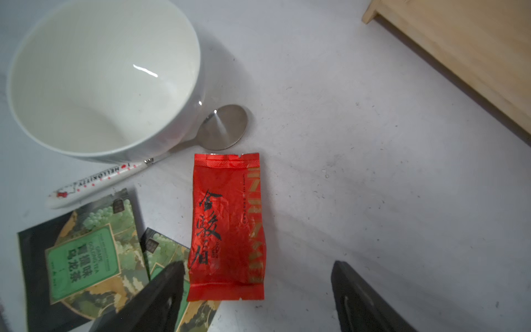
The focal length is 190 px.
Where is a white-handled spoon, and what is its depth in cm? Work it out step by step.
Pixel: (218, 126)
Edges: (76, 202), (247, 115)
Size in the image = √((247 − 76)² + (202 − 115)²) = 192 px
Physical size ≈ 16.1 cm
Distance = focal length × physical size / size in the image = 190 × 16.1 / 192 = 15.9 cm
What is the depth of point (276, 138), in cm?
17.7
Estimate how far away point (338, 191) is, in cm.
16.6
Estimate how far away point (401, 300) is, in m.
0.145
